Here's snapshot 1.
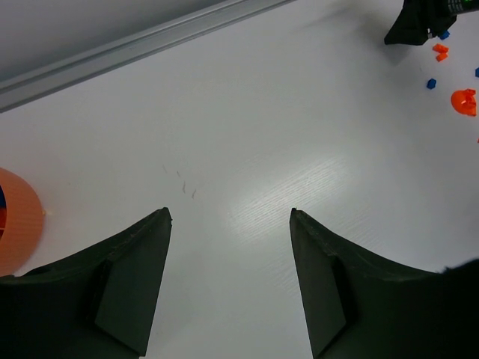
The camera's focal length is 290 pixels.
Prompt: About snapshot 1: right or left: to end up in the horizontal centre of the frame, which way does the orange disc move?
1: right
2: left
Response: 1

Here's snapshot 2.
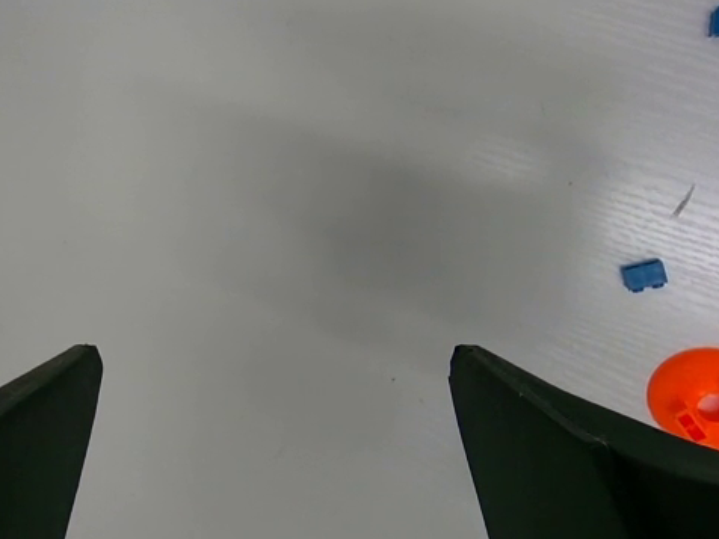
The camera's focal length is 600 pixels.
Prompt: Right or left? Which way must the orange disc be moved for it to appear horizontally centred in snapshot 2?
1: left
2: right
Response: 1

